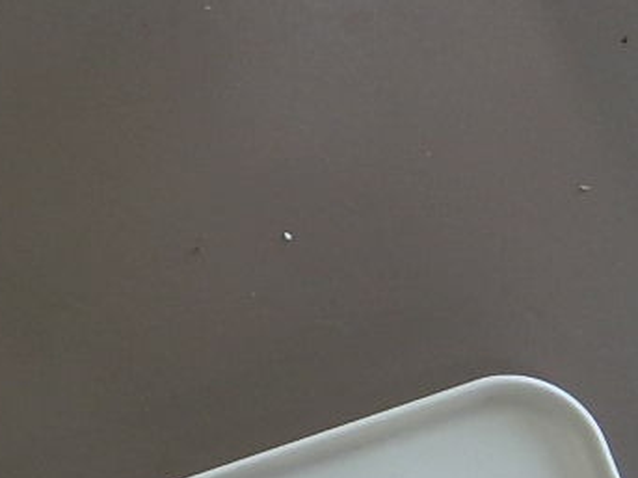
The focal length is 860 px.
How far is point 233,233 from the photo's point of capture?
1.140ft

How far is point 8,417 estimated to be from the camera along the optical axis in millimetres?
340

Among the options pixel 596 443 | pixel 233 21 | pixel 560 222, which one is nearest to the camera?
pixel 596 443

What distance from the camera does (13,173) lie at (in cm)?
35.8

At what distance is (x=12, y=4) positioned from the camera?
371 mm

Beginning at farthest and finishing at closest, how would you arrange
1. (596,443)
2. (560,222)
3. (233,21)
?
(233,21), (560,222), (596,443)

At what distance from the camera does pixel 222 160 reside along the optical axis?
0.353 meters

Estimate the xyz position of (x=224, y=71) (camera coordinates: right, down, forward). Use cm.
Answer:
(-4.0, -6.9, 35.9)

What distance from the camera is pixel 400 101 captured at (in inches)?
13.87

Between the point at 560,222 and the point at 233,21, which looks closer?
the point at 560,222

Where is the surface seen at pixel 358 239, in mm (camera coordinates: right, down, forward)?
(15, 0, 344)

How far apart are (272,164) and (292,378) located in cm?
8.7

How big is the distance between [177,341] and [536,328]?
13.9 cm

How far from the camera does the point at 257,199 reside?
34.9 centimetres

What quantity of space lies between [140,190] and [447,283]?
13.0 centimetres

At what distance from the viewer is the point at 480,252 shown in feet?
1.116

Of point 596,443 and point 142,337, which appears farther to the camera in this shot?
point 142,337

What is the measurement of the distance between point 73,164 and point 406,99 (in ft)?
0.459

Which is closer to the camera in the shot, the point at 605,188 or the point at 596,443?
the point at 596,443

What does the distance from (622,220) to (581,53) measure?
0.223 feet

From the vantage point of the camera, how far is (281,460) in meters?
0.326

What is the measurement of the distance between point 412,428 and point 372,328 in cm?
4.1

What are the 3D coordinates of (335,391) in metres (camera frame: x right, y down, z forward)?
(0.006, 0.059, 0.334)
